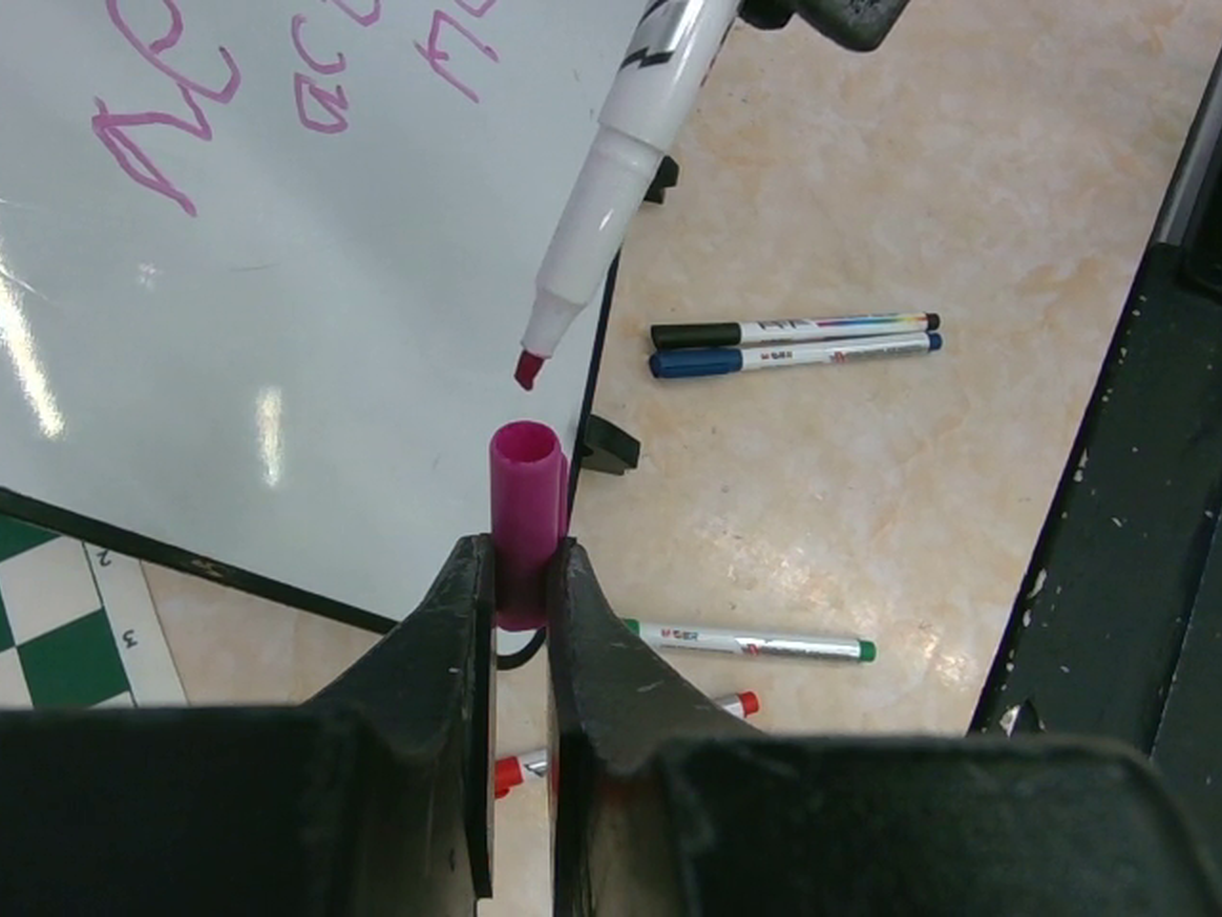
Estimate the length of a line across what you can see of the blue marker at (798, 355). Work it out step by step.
Real size: about 14.1 cm
Edge pixels: (650, 366), (939, 345)
Apparent size = sqrt((939 - 650)^2 + (366 - 345)^2) = 290 px
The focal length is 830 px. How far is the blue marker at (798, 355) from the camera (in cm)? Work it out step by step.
Distance = focal length * real size / apparent size = 830 * 14.1 / 290 = 40.4 cm
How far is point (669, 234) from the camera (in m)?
0.418
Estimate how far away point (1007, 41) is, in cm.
47.4
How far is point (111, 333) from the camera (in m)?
0.213
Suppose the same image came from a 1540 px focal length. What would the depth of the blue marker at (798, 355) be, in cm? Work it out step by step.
Distance = focal length * real size / apparent size = 1540 * 14.1 / 290 = 74.9 cm
